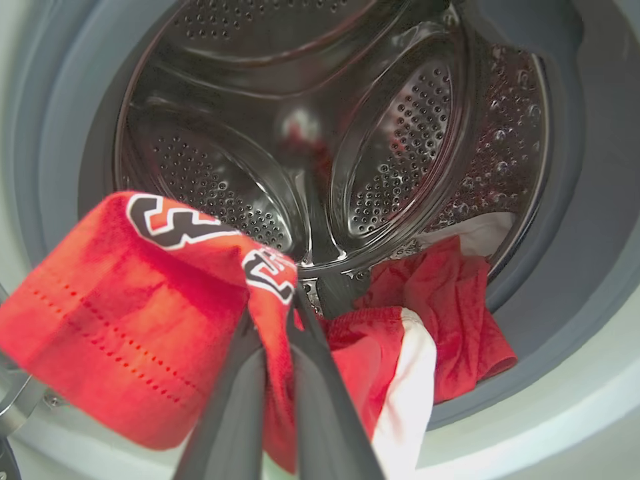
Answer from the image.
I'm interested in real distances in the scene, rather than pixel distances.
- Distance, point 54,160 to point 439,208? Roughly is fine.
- Approximately 48 cm
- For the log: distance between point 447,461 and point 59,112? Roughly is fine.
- Approximately 32 cm
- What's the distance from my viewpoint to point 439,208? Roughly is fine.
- Approximately 51 cm
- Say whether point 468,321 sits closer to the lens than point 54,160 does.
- No
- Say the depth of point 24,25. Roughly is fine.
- Approximately 9 cm
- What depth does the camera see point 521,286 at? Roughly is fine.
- Approximately 24 cm
